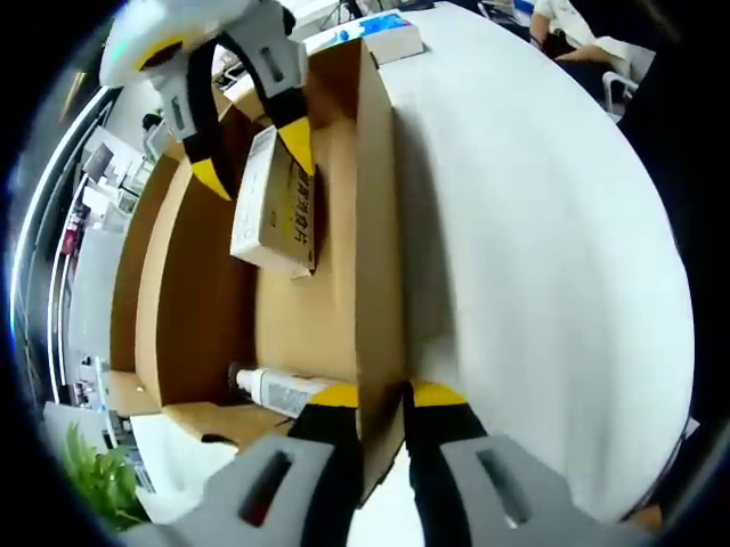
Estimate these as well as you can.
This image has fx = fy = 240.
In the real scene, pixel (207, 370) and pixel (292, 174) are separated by 17.5 centimetres, point to point.
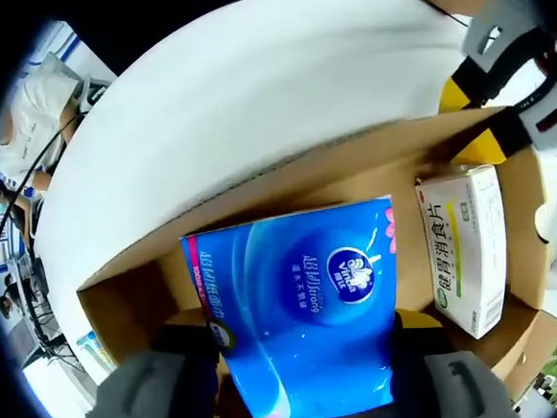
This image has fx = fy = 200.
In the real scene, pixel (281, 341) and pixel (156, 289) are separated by 14.6 centimetres, point to point.
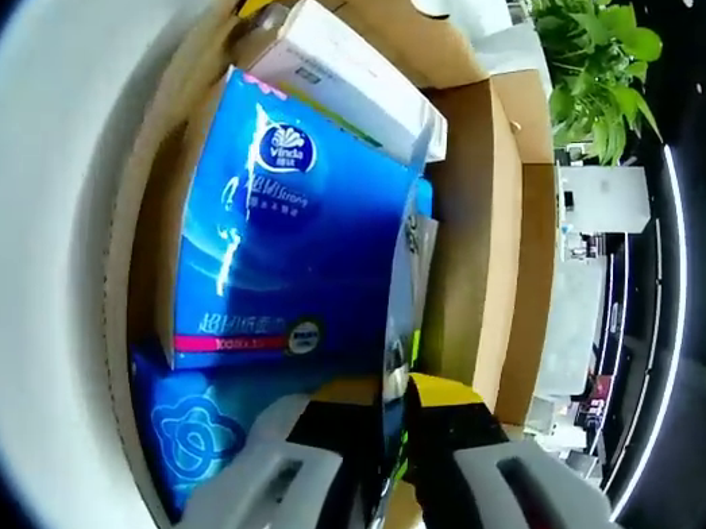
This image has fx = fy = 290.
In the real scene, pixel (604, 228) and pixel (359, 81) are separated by 515.4 centimetres, point to point.
